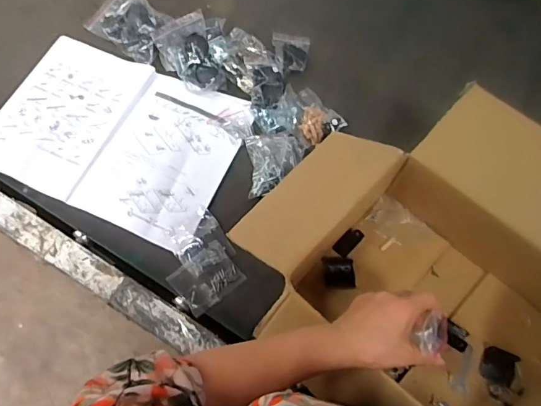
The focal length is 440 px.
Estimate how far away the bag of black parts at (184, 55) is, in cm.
74.8
